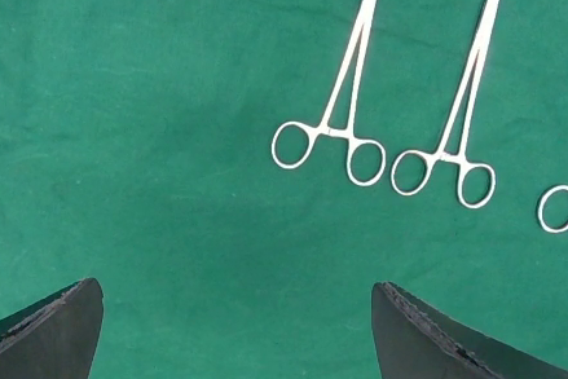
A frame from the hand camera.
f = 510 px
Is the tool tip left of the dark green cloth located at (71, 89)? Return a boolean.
False
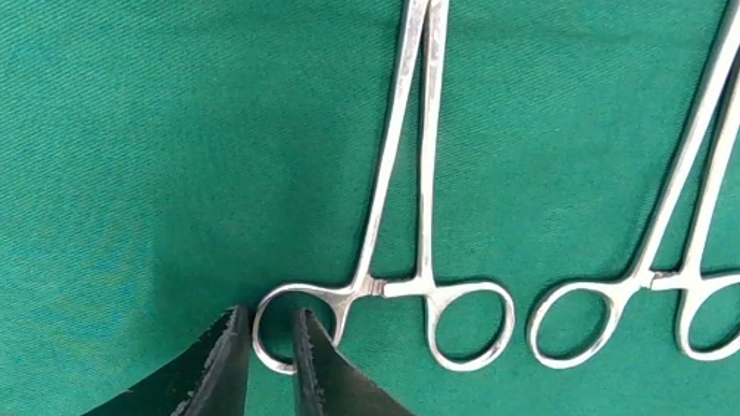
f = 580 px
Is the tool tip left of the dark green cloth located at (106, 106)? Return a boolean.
False
